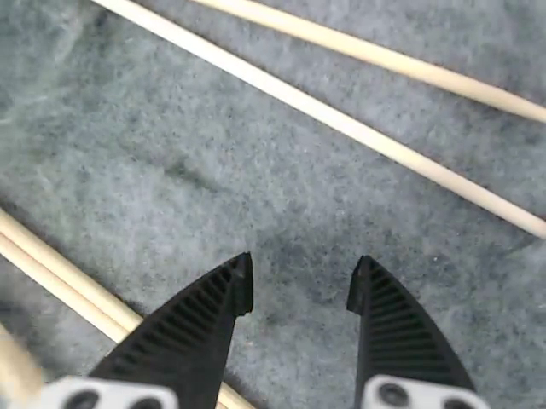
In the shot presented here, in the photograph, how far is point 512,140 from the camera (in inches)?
5.27

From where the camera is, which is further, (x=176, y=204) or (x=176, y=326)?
(x=176, y=204)

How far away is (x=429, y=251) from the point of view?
0.442 ft

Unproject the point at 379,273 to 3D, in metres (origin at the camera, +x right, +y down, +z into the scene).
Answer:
(0.029, 0.020, 0.114)

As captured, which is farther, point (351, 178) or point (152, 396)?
point (351, 178)

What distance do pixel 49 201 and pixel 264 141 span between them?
7.8 centimetres

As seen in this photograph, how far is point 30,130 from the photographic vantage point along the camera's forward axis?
13.3 cm

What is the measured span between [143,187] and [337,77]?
77mm

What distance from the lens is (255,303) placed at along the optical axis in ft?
0.443

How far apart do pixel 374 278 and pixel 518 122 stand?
77 mm

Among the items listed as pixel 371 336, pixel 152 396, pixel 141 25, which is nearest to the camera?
pixel 152 396

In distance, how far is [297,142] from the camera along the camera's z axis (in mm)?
134

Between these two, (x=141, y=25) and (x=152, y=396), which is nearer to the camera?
(x=152, y=396)

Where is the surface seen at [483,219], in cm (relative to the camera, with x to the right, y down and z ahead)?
(7.0, 0.5, 13.5)

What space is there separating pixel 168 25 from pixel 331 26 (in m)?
0.056

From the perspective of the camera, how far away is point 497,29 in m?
0.132

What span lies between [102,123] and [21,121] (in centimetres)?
2.8

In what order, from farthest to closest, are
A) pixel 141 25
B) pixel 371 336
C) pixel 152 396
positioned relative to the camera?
pixel 141 25, pixel 371 336, pixel 152 396

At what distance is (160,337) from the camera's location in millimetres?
89

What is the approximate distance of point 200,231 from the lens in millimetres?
134

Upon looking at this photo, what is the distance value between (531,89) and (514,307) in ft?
0.249

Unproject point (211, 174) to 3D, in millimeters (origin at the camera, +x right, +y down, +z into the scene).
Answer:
(-24, -11, 134)

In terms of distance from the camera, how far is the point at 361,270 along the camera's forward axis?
0.376ft
